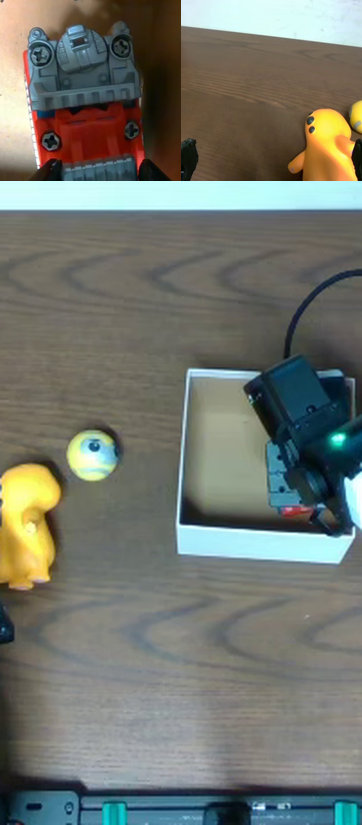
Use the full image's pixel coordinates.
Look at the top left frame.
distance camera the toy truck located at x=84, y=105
104 mm
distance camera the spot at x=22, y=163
165 mm
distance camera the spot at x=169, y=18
134 mm
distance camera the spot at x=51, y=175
85 mm
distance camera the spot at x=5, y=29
161 mm
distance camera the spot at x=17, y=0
160 mm
